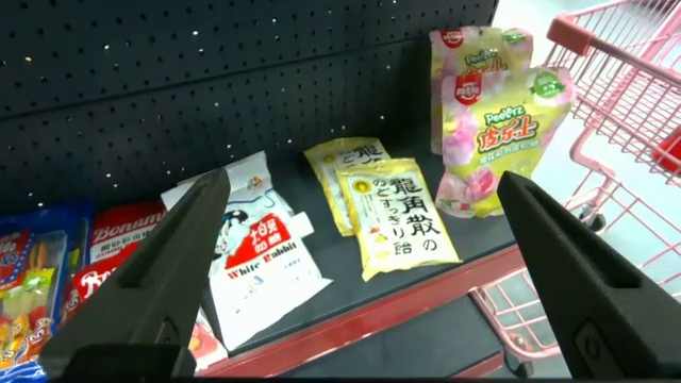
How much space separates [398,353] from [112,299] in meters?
0.792

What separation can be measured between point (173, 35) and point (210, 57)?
4.7cm

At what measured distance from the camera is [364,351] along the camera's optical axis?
77.7 centimetres

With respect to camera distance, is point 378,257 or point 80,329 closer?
point 80,329

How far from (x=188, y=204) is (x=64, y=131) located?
0.456 meters

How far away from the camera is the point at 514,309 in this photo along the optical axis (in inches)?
35.12

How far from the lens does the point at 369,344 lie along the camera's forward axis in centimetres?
79.2

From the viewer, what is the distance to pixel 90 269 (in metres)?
0.413

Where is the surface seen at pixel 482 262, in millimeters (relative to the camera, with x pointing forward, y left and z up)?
(484, -198, -87)

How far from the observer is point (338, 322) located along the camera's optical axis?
1.399ft

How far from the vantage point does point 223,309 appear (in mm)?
404

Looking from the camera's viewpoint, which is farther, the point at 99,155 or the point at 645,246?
the point at 645,246

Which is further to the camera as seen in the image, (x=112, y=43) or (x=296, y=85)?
(x=296, y=85)

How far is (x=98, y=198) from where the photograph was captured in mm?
512

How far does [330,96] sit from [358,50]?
0.263 feet

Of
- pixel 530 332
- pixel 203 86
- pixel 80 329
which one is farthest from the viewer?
pixel 530 332

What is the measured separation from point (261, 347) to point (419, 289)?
21.0 centimetres

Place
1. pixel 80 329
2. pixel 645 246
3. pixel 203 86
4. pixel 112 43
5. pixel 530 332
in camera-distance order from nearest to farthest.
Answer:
pixel 80 329
pixel 112 43
pixel 203 86
pixel 530 332
pixel 645 246

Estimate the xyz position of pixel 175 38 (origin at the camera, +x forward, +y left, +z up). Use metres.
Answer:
(0.420, 0.199, 0.195)

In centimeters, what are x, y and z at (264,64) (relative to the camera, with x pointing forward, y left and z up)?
(48.1, 10.3, 18.7)

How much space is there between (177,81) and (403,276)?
1.272 feet

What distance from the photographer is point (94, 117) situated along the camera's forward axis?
44.0cm

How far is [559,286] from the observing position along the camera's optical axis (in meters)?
0.094
